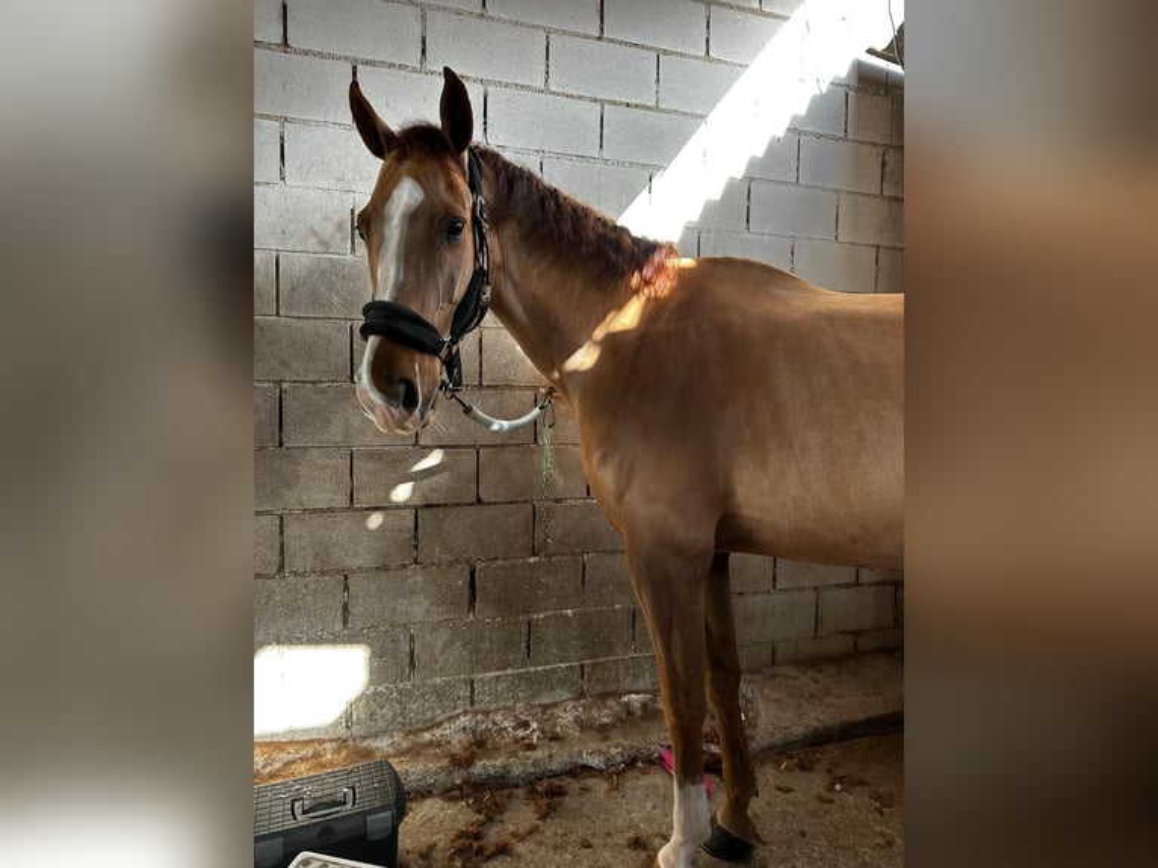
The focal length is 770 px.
Question: how wide is the black halter at pixel x=464, y=312, more than 1.5 feet? True or false?
Answer: False

